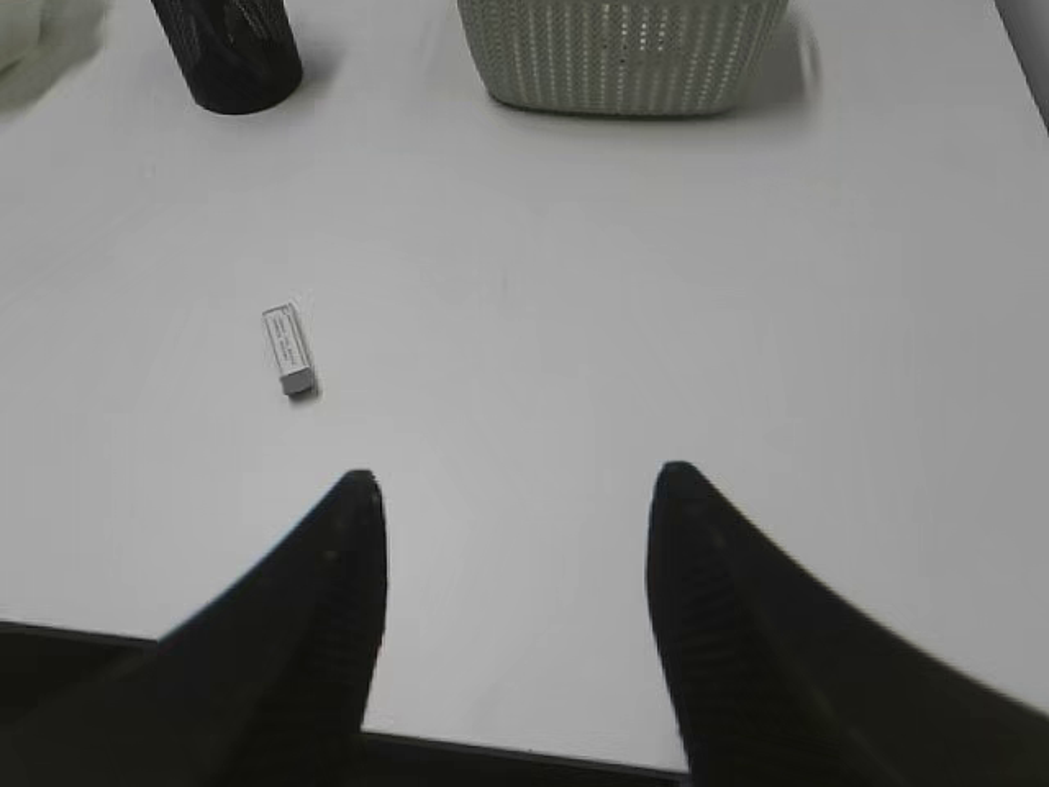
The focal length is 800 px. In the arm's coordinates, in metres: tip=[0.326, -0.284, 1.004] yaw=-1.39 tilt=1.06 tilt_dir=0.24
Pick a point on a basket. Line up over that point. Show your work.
Basket: pixel (554, 56)
Spot straight below the gripper: (567, 778)
Error right in the picture ~ 0.010 m
Error up in the picture ~ 0.367 m
Picture right, in the arm's axes = (cos(yaw), sin(yaw)) = (cos(-1.39), sin(-1.39)) = (0.180, -0.984)
Picture up, in the arm's axes = (-sin(yaw), cos(yaw)) = (0.984, 0.180)
Move = error right * picture right + error up * picture up = 0.010 * (0.180, -0.984) + 0.367 * (0.984, 0.180) = (0.363, 0.056) m
New position = tip + move = (0.326, -0.284) + (0.363, 0.056) = (0.689, -0.228) m
Length of the move = sqrt(0.363**2 + 0.056**2) = 0.367 m
Lined up before the move (within 0.02 m)? 0.367 >= 0.02, so no
